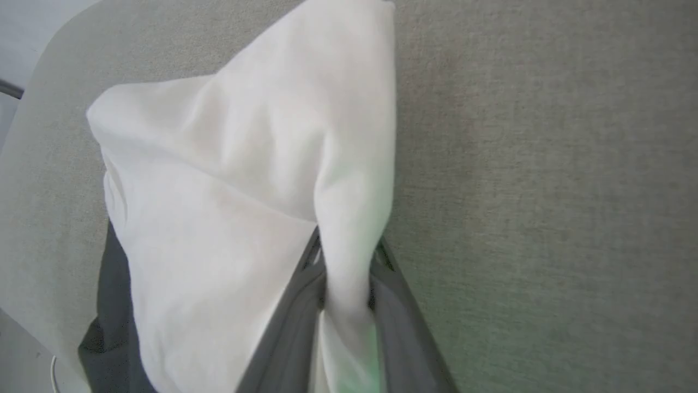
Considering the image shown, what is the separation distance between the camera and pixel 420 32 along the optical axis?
0.15 metres

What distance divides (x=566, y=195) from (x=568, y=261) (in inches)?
1.04

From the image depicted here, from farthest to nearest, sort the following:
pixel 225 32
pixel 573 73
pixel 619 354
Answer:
pixel 225 32
pixel 573 73
pixel 619 354

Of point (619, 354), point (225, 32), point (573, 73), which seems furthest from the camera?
point (225, 32)

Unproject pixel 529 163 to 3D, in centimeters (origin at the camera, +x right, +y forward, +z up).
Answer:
(7.9, 11.4, 1.4)

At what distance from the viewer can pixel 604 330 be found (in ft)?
0.31

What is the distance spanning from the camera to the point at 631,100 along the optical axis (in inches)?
4.17

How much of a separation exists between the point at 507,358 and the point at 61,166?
0.39 m

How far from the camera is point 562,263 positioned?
0.10 meters

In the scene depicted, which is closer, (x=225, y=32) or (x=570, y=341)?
(x=570, y=341)

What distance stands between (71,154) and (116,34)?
0.15 m

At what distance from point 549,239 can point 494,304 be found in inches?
1.36

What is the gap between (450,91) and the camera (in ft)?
0.44

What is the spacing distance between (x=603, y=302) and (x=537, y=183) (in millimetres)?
50

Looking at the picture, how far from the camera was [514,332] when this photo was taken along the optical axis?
0.10 m

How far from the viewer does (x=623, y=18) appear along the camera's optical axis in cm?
11.5

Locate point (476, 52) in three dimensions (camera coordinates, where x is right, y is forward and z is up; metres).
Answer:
(0.066, 0.134, 0.073)

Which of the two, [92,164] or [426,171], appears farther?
[92,164]

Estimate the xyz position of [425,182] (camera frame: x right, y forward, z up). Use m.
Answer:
(0.037, 0.128, 0.006)

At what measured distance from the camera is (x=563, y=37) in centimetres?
12.1

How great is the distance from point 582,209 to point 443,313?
2.76 inches

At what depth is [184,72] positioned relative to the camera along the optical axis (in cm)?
21.6
